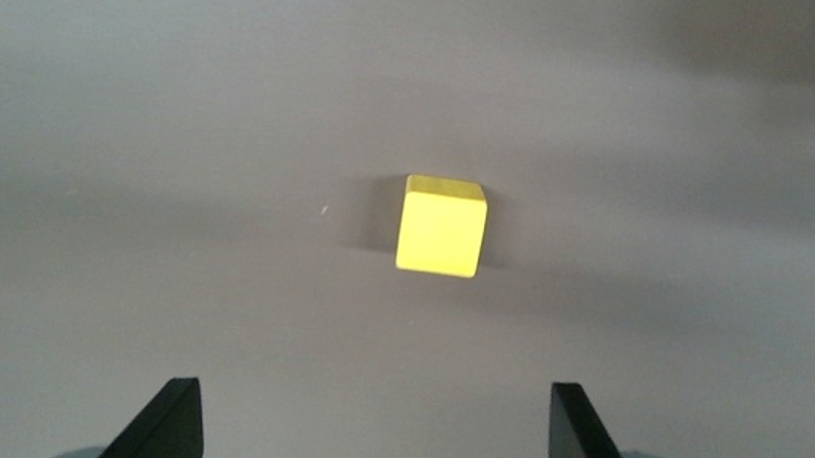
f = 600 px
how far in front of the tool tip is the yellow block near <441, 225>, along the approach approx. 200 millimeters
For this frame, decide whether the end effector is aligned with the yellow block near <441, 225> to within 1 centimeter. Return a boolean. false
